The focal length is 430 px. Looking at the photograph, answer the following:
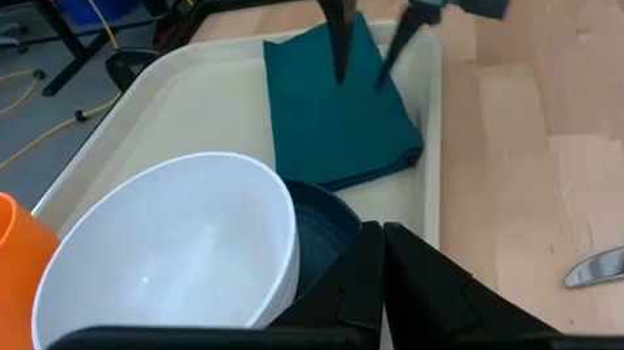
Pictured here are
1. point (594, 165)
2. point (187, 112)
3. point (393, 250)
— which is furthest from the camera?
point (187, 112)

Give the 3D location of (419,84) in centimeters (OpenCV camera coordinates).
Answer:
(10.2, -8.7, 39.9)

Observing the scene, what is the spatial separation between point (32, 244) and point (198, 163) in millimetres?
112

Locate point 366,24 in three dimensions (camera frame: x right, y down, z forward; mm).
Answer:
(63, -171, 476)

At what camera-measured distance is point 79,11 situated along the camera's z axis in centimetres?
315.8

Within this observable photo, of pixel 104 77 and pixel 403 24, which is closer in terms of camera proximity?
pixel 403 24

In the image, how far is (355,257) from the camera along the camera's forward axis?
0.082 meters

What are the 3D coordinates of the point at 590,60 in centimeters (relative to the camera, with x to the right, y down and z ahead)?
(25.1, -10.3, 36.8)

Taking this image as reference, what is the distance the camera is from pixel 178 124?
46.2 cm

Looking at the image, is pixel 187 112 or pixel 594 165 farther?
pixel 187 112

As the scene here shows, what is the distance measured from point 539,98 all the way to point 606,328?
0.200 meters

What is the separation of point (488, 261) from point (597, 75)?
21.5cm

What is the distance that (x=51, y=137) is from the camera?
2343 mm

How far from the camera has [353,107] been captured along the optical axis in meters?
0.395

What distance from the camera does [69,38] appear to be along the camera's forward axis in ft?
9.457

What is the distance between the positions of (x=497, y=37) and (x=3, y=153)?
106.77 inches

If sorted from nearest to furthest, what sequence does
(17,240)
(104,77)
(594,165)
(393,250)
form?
(393,250) → (17,240) → (594,165) → (104,77)

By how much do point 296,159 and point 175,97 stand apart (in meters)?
0.214

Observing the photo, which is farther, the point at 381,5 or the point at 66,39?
the point at 66,39

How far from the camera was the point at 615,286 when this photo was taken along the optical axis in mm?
235

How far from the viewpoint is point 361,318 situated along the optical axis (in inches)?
2.38

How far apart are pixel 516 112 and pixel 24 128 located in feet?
9.371

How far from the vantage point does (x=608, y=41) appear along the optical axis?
1.247 ft
